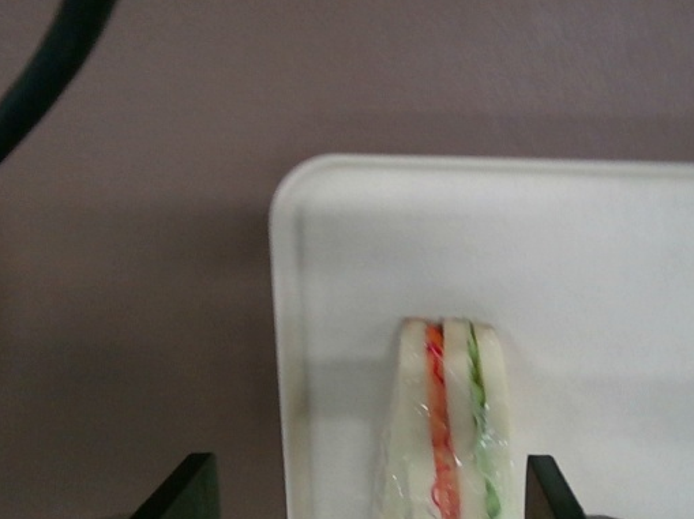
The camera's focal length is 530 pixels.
Query: After going 20 centimeters forward, am I still short of the tray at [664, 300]? Yes or no?
Result: No
Query: From the hand camera, give the tray's vertical offset from the gripper centerline. Use a full sentence.
Result: The TCP, moving up or down in the tool frame to center on the tray, needs to go 3.3 centimeters up.
Query: The tray — left of the gripper or not? Yes or no?
Result: No
